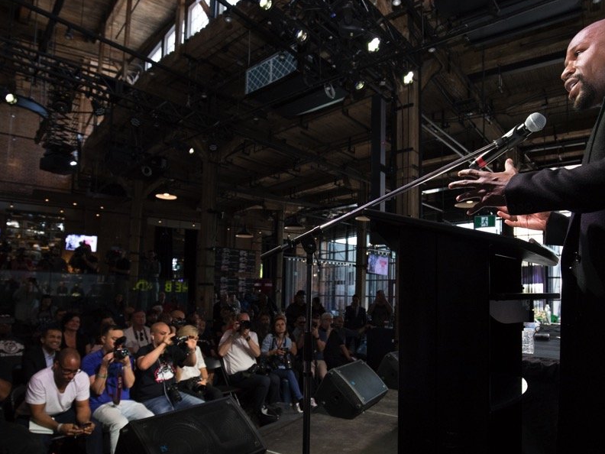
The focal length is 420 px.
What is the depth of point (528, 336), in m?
4.059
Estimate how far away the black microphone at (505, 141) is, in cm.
150.9
